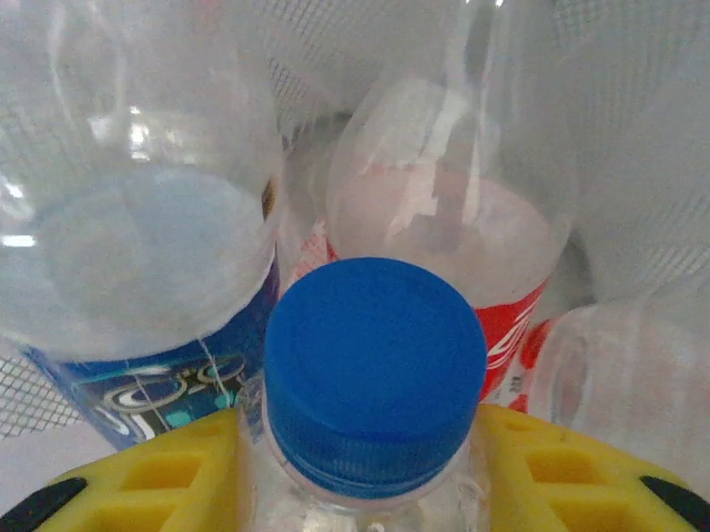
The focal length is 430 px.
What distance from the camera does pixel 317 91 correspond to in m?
0.239

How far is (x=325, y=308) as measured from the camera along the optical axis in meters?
0.064

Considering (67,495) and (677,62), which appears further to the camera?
(677,62)

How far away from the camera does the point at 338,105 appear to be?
23.8cm

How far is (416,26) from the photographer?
233 mm

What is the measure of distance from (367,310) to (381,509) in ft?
0.102

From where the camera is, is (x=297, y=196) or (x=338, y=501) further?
(x=297, y=196)

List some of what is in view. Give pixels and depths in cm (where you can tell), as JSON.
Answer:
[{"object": "held bottle", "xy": [375, 371], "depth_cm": 5.9}, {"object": "binned red bottle", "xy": [455, 255]}, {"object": "binned blue bottle", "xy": [144, 288]}]

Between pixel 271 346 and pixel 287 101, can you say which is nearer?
pixel 271 346

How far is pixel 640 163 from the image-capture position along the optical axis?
0.746 feet

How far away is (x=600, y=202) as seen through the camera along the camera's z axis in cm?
23.0

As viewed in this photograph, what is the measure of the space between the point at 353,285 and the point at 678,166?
239mm

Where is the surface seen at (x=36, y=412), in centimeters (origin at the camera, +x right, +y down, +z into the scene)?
(-19.6, 9.0, 26.2)

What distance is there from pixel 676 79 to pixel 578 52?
0.052 m

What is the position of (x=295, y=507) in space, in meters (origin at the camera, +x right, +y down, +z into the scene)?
(-0.010, 0.041, 0.073)

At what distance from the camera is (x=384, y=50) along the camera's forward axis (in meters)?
0.235

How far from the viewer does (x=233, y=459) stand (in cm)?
7.1

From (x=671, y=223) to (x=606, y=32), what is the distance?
4.19 inches
